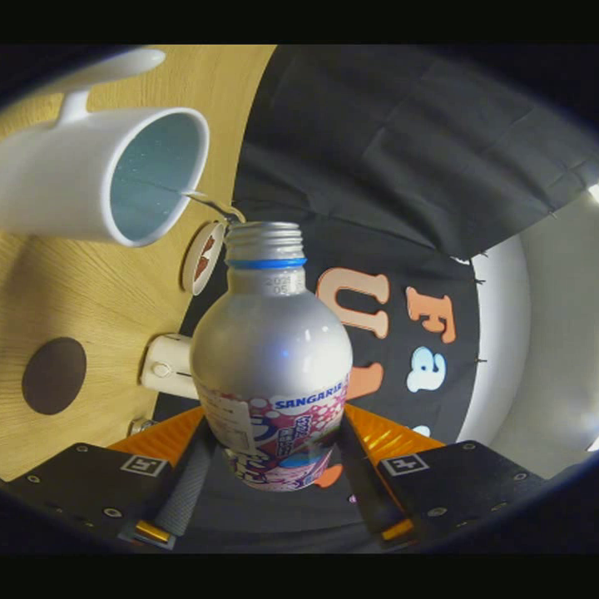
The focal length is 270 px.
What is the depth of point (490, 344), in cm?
133.1
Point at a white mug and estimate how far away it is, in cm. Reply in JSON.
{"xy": [85, 177], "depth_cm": 6.7}
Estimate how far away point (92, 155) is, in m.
0.06
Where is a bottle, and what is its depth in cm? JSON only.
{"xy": [270, 342], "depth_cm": 8.8}
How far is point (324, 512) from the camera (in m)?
0.76
